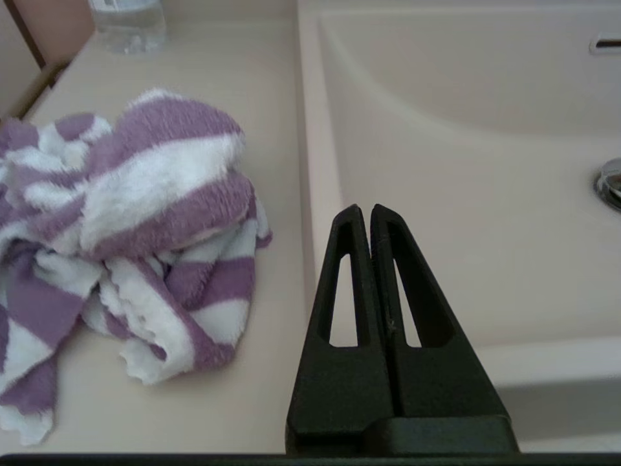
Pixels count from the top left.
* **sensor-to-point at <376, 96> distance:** 41.0 centimetres
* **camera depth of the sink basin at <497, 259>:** 32.6 centimetres
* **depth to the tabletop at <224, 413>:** 18.7 centimetres
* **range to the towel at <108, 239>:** 18.9 centimetres
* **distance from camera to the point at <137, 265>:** 20.4 centimetres
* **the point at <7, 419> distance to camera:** 18.3 centimetres
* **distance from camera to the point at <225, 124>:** 21.8 centimetres
